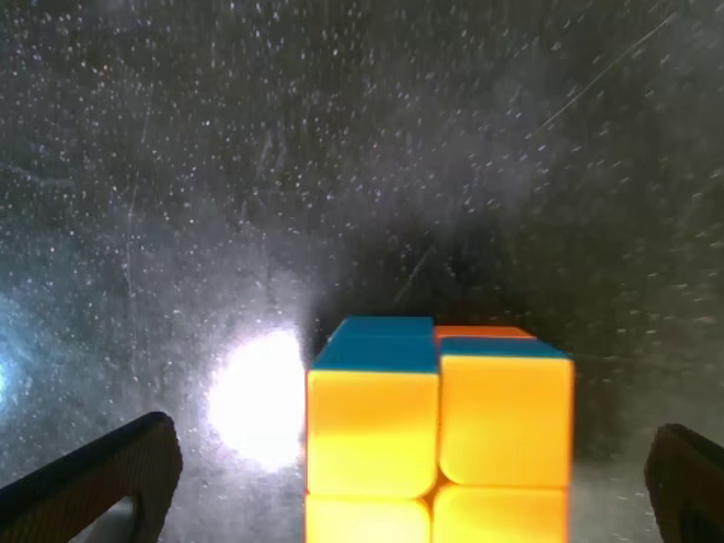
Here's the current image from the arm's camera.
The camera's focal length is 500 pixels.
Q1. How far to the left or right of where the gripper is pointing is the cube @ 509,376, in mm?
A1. right 17 millimetres

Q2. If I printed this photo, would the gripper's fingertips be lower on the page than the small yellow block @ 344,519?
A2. no

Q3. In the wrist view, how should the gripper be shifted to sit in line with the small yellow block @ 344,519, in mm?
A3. left 13 millimetres, down 10 millimetres

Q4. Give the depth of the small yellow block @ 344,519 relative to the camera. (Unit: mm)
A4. roughly 93 millimetres

